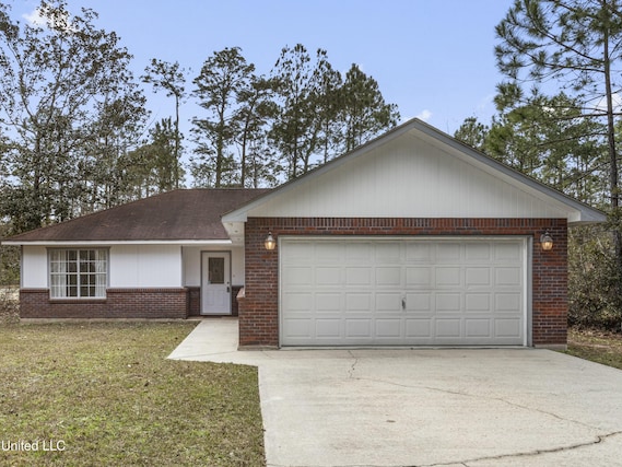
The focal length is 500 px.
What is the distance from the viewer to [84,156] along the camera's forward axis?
19.6 meters

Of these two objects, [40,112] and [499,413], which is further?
[40,112]

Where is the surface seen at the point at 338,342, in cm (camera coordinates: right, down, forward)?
(54, 215, 977)

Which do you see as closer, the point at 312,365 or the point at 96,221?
the point at 312,365

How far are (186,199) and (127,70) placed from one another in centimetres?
768

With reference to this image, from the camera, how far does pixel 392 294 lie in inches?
383

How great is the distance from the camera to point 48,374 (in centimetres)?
737

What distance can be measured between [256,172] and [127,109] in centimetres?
749

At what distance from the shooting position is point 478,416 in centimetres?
550

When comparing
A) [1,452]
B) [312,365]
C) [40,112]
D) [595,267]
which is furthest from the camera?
[40,112]

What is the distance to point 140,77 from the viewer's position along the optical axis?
25.8 meters

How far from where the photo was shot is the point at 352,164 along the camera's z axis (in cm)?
947

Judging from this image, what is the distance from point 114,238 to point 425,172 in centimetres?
927

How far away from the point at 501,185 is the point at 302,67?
17.8 meters

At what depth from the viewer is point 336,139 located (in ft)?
85.0

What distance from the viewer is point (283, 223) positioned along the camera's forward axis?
31.2ft

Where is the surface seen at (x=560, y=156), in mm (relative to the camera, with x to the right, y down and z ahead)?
(7916, -2431, 15659)

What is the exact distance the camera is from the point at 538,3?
520 inches

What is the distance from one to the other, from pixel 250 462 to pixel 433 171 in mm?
6786

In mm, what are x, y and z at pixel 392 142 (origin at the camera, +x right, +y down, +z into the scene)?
(1555, -1720, 9397)

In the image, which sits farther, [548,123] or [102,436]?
[548,123]

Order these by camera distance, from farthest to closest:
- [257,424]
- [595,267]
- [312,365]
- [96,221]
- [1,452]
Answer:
[96,221] > [595,267] > [312,365] > [257,424] > [1,452]

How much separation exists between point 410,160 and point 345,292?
9.34 feet
